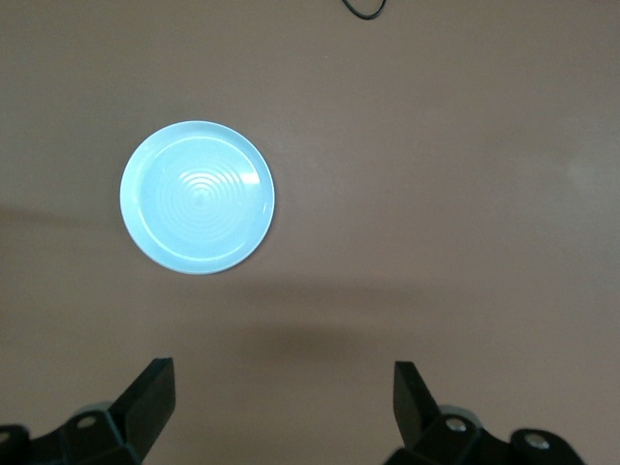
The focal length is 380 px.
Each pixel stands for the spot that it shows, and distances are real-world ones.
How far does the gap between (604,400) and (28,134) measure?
0.83 meters

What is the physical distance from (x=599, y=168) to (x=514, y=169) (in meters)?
0.12

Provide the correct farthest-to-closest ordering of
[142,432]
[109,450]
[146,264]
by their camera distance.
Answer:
[146,264] → [142,432] → [109,450]

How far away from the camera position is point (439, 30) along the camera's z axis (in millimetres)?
474

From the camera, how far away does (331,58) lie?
469 mm

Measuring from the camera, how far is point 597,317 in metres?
0.51

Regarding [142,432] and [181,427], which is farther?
[181,427]

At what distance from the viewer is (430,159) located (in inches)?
18.98

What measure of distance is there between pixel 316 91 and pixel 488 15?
244 millimetres

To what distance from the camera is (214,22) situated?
0.46 meters

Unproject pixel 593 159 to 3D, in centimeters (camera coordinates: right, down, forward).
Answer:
(37.3, -9.9, 49.3)

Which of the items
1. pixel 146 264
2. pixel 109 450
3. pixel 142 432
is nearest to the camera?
pixel 109 450

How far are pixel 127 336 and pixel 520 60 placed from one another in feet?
2.03

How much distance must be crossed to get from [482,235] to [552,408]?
0.26 m

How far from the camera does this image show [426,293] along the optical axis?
49.1 centimetres

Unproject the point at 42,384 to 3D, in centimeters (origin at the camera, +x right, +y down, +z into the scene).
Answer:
(-34.3, 19.1, 47.2)

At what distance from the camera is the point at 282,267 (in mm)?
480

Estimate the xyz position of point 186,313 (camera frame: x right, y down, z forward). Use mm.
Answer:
(-161, 101, 477)

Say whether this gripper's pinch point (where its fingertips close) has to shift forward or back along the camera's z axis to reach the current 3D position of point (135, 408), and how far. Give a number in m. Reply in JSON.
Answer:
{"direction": "back", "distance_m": 0.048}

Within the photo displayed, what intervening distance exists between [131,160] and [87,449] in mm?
418

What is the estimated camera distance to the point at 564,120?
0.49 m

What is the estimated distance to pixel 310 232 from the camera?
0.48 m

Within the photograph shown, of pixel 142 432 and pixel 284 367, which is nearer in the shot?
pixel 142 432

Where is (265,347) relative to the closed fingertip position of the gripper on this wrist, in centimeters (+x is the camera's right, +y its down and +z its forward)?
(-4.9, 8.7, 32.0)

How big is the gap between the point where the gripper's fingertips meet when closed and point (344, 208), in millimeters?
333

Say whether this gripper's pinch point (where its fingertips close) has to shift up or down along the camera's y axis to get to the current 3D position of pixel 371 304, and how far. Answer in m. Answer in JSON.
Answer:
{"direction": "down", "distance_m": 0.032}
